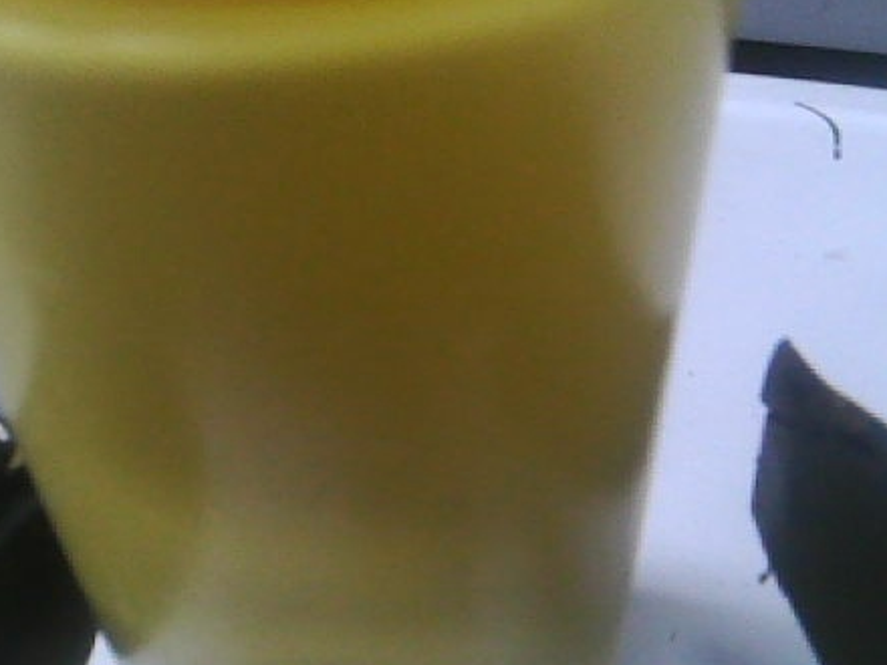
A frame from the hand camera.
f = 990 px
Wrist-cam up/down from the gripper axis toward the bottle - Up.
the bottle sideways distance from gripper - 0.4 inches left.
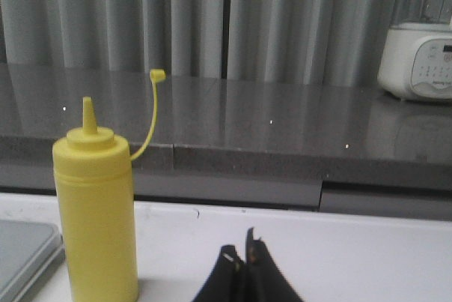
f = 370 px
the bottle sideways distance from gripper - 4.7 inches left.
